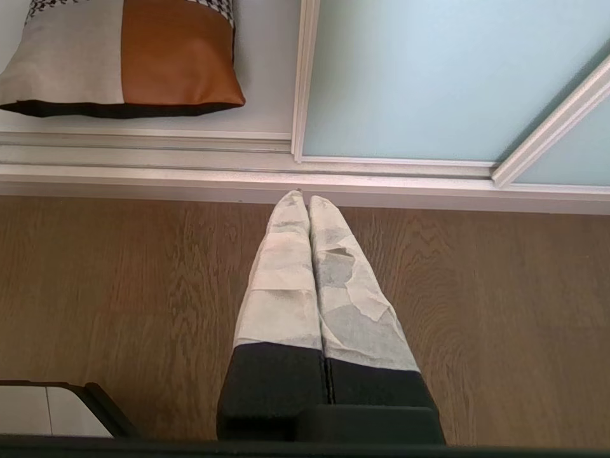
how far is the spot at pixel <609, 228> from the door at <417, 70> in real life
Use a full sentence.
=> The straight-line distance between the door at <417, 70> and the spot at pixel <609, 228> is 57.4 centimetres.
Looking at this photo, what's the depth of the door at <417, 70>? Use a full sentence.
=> Seen from the camera, the door at <417, 70> lies at a depth of 55.0 centimetres.
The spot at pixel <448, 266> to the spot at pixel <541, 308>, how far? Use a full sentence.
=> The segment joining the spot at pixel <448, 266> and the spot at pixel <541, 308> has a length of 18.0 centimetres.
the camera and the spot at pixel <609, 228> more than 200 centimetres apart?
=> no
